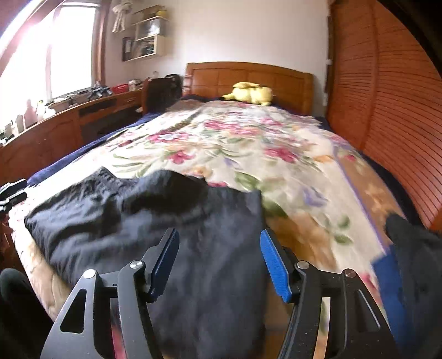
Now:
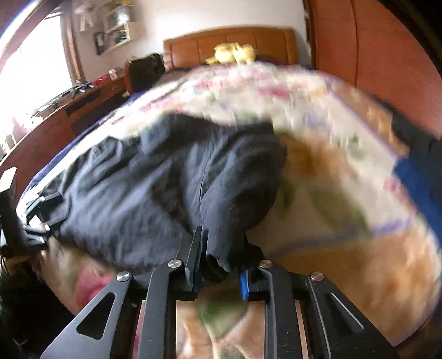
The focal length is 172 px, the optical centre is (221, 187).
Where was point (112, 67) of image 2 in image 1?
[133, 77]
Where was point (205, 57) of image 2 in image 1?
[223, 91]
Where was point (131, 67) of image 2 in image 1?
[150, 84]
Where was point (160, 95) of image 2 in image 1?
[170, 126]
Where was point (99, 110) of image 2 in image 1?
[112, 117]
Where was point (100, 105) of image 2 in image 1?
[113, 113]
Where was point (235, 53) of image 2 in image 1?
[252, 93]
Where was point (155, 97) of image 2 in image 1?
[165, 126]
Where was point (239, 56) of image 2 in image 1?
[256, 97]
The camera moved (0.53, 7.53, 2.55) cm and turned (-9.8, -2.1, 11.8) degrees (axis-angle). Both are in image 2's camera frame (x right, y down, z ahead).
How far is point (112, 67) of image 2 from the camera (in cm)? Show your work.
In image 1: (133, 77)
Lens distortion: too large to triangulate
Estimated depth ~ 146.4 cm
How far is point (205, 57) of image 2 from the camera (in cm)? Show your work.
In image 1: (223, 91)
Lens distortion: too large to triangulate
Estimated depth ~ 140.3 cm
